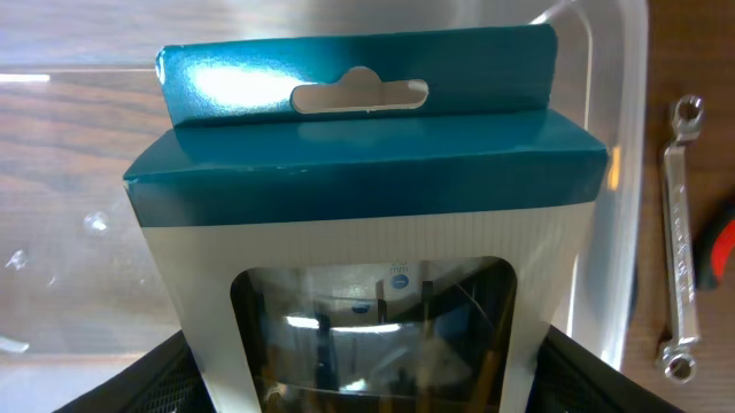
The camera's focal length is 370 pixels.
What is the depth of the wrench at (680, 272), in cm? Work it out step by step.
Actual span ≈ 17.1 cm
Edge pixels: (679, 381), (684, 96)
Apparent span = √((684 - 679)² + (381 - 96)²) = 285 px
Distance from the camera = focal length · actual span / apparent span = 370 · 17.1 / 285 = 22.2 cm
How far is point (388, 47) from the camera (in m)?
0.064
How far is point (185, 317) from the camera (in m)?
0.067
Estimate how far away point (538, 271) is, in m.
0.064
